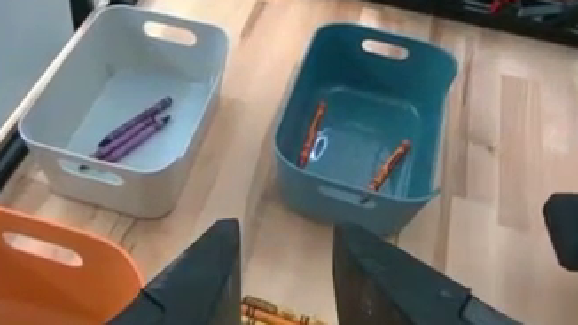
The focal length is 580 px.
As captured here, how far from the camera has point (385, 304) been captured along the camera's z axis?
8.0 centimetres

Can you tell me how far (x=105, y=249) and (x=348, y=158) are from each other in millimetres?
283

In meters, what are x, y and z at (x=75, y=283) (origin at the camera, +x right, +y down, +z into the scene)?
(-0.155, 0.087, 0.405)

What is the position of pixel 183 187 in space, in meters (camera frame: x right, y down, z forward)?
(-0.098, 0.023, 0.524)

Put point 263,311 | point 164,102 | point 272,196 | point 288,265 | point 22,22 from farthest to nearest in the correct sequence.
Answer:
point 22,22
point 164,102
point 272,196
point 288,265
point 263,311

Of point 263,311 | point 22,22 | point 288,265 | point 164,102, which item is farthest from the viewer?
point 22,22

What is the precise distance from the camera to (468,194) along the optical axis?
57.3 cm

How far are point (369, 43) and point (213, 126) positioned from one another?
21.1cm

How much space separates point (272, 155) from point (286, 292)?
147 millimetres

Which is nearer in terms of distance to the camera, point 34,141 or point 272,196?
point 34,141

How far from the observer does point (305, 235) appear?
52.1 centimetres

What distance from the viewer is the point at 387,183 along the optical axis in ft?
1.85

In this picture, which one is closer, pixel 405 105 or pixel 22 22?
pixel 405 105

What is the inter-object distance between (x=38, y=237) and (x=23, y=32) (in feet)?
5.71

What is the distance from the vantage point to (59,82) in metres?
0.51

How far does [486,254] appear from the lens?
531 mm

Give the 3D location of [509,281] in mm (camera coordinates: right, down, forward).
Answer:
(189, 102, 517)

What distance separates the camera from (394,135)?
601 mm

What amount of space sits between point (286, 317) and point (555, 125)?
380 mm

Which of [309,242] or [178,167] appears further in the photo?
[309,242]

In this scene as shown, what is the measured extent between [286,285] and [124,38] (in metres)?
0.31

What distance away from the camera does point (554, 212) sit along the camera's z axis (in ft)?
1.54

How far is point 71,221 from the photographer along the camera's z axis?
500mm
